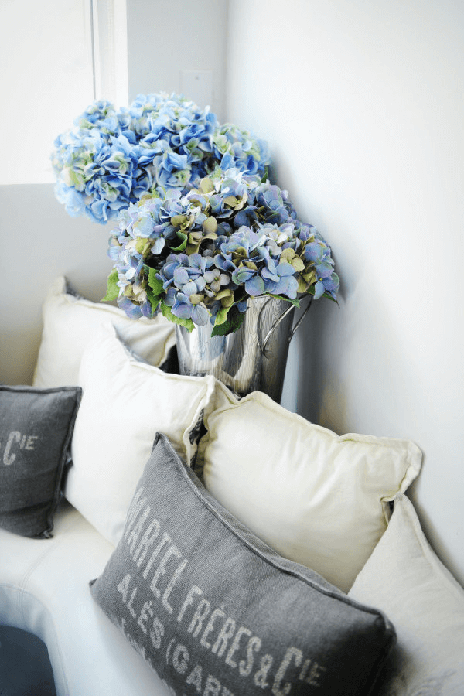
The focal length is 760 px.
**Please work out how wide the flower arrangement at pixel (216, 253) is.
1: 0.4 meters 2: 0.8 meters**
1

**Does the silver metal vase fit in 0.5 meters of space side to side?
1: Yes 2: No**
1

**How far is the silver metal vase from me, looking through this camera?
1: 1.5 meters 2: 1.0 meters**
1

